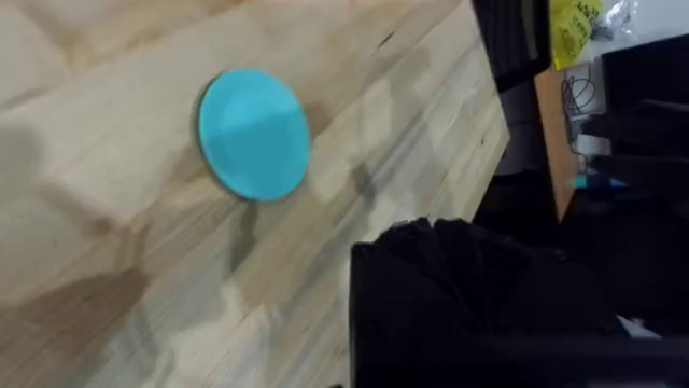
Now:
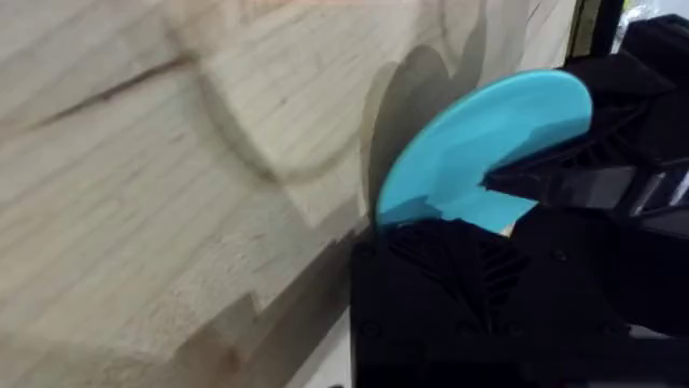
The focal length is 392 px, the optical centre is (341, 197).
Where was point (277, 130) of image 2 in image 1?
[108, 116]
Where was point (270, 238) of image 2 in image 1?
[117, 167]
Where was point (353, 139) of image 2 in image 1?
[173, 122]
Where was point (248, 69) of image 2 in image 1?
[81, 90]
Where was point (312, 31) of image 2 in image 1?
[120, 72]
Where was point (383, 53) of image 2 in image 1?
[186, 78]
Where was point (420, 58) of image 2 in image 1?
[227, 79]
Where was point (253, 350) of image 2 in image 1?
[120, 226]
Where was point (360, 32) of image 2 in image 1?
[160, 70]
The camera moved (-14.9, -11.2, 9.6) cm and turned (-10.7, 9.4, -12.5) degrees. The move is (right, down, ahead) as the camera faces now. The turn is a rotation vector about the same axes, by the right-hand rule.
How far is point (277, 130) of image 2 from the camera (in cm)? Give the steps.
Same point in image 1: (108, 116)
Lens distortion: small
Without the rotation = (108, 116) rotated by (10.7, -9.4, 12.5) degrees = (25, -48)
Shift in x = 25 - 277 = -252 px
Pixels from centre = 25 - 341 = -316 px
Depth = (focal length · move right - pixels from centre · move ahead) / shift = (392 · (-14.9) - (-316) · 9.6) / (-252) = (-5840.8 - (-3033.6)) / (-252) = -2807.2 / (-252) = 11.1 cm
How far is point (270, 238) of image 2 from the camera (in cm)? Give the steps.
Same point in image 1: (117, 167)
Lens distortion: small
Without the rotation = (117, 167) rotated by (10.7, -9.4, 12.5) degrees = (31, 19)
Shift in x = 31 - 270 = -239 px
Pixels from centre = 31 - 341 = -310 px
Depth = (focal length · move right - pixels from centre · move ahead) / shift = (392 · (-14.9) - (-310) · 9.6) / (-239) = (-5840.8 - (-2976)) / (-239) = -2864.8 / (-239) = 12.0 cm
